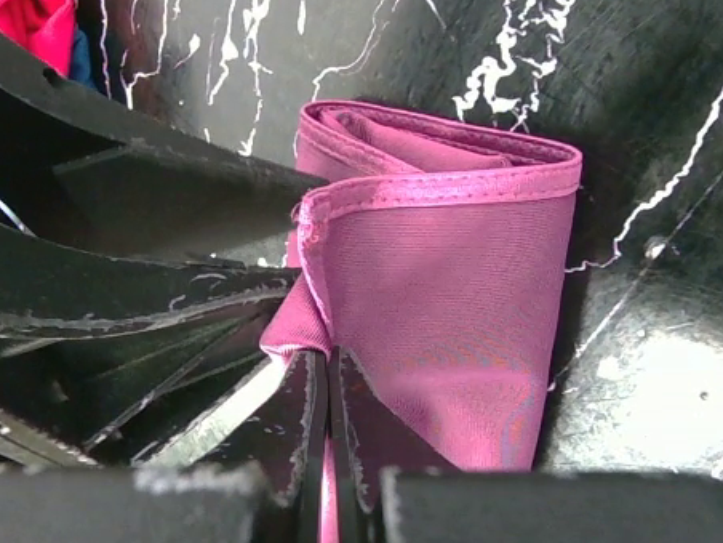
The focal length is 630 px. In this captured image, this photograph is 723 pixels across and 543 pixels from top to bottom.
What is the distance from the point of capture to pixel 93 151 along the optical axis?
0.438 feet

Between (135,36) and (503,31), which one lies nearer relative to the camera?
(503,31)

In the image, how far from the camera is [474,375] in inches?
6.16

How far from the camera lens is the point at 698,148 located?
143mm

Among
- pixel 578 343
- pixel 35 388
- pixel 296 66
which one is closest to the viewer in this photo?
pixel 35 388

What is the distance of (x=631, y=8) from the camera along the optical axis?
0.14m

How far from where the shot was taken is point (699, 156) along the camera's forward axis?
14.3 cm

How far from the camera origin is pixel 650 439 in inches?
6.63

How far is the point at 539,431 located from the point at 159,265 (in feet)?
0.41

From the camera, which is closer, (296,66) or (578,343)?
(578,343)

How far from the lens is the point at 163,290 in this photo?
0.405 ft

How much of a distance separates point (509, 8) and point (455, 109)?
0.03 metres

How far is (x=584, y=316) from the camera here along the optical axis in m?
0.17

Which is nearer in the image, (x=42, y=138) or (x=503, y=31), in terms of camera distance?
(x=42, y=138)

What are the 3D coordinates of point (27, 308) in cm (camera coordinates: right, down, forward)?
(-5.2, 0.6, 9.5)

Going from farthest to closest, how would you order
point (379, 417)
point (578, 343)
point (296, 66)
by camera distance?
1. point (296, 66)
2. point (578, 343)
3. point (379, 417)

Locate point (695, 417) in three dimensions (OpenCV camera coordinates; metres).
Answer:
(0.084, 0.037, 0.160)

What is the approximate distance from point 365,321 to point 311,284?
0.02 metres

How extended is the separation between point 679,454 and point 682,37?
102 millimetres

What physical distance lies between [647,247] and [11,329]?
139 mm

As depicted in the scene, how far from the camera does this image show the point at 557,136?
162 millimetres

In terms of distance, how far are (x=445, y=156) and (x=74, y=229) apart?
0.10m

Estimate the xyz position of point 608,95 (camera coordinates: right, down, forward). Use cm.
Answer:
(5.9, -4.2, 15.2)
